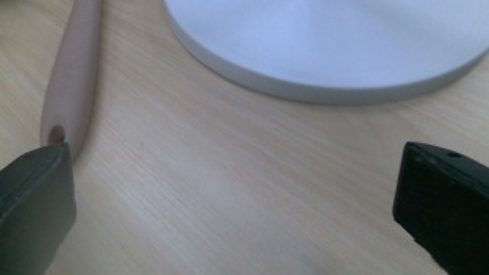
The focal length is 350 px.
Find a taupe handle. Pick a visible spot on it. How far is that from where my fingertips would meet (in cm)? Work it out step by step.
Where the fingertips would meet: pixel (229, 153), depth ≈ 11.2 cm
Taupe handle: pixel (69, 94), depth ≈ 17.3 cm
Ahead = object depth - fingertip depth = 17.3 - 11.2 = 6.1 cm
Right of the fingertips ≈ -7.5 cm
Down from the fingertips ≈ -2.6 cm
Total distance = sqrt(ahead^2 + right^2 + down^2) = sqrt(6.1^2 + (-7.5)^2 + (-2.6)^2) = 10.0 cm
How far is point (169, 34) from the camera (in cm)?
21.2
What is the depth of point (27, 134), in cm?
17.5
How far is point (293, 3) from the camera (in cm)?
20.6
